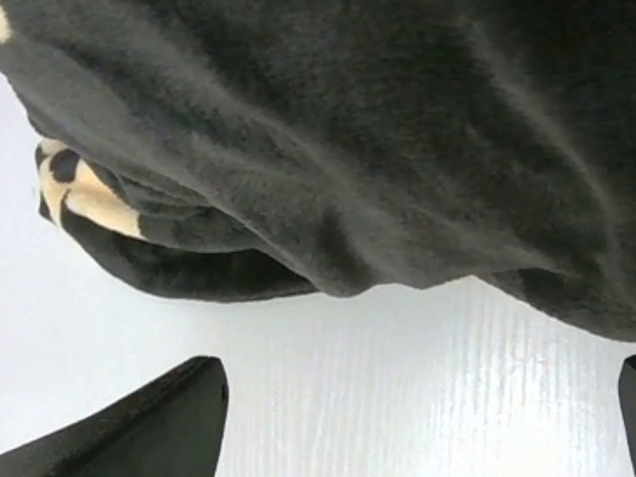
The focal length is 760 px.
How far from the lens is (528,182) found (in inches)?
5.34

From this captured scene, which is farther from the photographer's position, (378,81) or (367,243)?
(367,243)

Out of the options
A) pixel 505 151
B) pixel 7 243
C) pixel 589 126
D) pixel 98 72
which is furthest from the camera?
pixel 7 243

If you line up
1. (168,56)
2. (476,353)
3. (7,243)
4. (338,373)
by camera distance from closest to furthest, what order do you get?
(168,56) < (476,353) < (338,373) < (7,243)

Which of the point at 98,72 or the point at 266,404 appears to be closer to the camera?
the point at 98,72

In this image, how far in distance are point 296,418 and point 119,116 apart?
0.191 m

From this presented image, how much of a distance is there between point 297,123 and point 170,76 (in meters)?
0.030

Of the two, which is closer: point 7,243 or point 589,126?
point 589,126

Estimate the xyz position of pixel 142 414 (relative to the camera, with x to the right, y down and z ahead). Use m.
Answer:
(-0.024, 0.025, 0.111)

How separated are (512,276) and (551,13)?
0.131 metres

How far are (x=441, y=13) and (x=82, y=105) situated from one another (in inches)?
4.52

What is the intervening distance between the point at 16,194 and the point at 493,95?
15.34 inches

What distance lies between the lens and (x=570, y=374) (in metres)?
0.270

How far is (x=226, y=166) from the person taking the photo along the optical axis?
0.185m

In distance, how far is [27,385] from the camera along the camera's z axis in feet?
1.462

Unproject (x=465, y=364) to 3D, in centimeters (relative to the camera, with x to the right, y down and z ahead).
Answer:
(5.9, 5.0, 29.4)

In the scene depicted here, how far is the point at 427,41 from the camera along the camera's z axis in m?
0.116

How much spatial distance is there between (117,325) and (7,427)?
0.352ft

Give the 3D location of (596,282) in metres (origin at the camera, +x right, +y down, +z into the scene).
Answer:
(0.064, 0.010, 0.167)

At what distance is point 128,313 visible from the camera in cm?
40.3

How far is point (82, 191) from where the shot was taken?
0.368 meters

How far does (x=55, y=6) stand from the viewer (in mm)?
158

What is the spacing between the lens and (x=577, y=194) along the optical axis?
0.133 metres
